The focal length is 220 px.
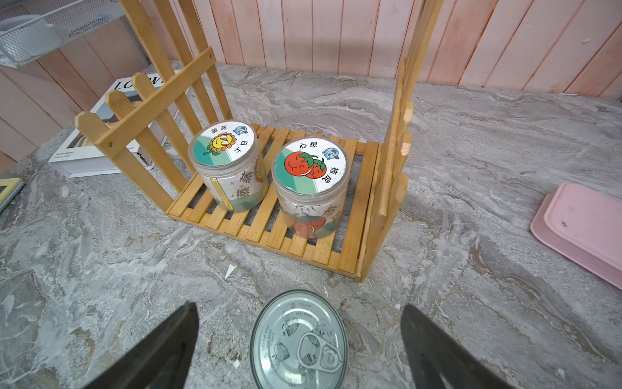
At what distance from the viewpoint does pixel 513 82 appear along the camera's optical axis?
1.472 ft

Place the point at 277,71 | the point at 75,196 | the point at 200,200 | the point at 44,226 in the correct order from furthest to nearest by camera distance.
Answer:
the point at 277,71
the point at 75,196
the point at 44,226
the point at 200,200

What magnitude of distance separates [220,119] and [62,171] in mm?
305

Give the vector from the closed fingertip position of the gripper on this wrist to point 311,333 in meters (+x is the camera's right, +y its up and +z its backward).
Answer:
(0.010, -0.052, -0.074)

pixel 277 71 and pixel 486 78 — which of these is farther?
pixel 277 71

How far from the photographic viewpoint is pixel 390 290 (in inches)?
10.08

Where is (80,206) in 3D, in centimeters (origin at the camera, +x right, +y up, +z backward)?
(-37.9, -2.4, -37.8)

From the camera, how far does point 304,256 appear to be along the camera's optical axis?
0.27 m

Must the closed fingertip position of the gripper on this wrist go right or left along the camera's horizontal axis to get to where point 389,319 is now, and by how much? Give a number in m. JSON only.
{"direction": "right", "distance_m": 0.100}

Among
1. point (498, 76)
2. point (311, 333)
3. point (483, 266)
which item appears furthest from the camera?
point (498, 76)

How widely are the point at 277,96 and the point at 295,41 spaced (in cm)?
16.7

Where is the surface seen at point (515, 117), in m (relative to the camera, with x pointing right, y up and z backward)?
(0.400, 0.128, -0.399)

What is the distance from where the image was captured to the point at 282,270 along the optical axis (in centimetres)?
28.1

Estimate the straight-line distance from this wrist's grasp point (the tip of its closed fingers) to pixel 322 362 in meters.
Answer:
0.09

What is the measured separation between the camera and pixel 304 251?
0.27 metres

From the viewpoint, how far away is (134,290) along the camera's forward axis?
0.28 meters

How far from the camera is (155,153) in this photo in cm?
28.7

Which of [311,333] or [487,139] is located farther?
[487,139]

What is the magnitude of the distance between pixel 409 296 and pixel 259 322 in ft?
0.57

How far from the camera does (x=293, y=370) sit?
15.9 centimetres

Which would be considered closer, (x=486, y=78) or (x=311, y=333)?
(x=311, y=333)

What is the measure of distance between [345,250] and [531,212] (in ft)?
0.86

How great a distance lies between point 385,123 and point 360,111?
0.06 m

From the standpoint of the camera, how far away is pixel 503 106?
0.42m

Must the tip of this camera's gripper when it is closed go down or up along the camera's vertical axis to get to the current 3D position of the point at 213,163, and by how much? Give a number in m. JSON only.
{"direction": "up", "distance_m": 0.080}

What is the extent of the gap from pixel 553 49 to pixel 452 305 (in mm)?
491

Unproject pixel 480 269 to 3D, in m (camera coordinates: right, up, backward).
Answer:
(0.218, -0.087, -0.259)
